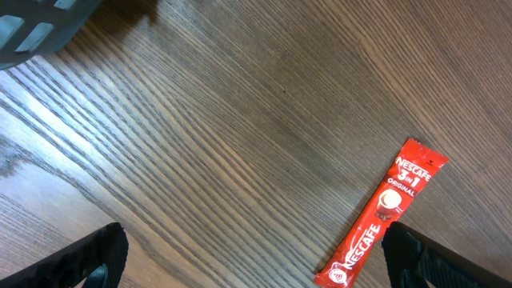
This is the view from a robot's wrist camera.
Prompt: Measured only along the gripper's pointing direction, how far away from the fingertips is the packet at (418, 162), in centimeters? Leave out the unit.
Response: 11.8

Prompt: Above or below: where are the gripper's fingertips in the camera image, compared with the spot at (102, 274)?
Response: above

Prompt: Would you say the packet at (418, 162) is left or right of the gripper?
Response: right

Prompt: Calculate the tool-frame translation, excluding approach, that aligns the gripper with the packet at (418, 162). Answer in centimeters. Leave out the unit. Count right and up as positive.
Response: [13.6, -3.7]

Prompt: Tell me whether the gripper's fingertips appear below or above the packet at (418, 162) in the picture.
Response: below

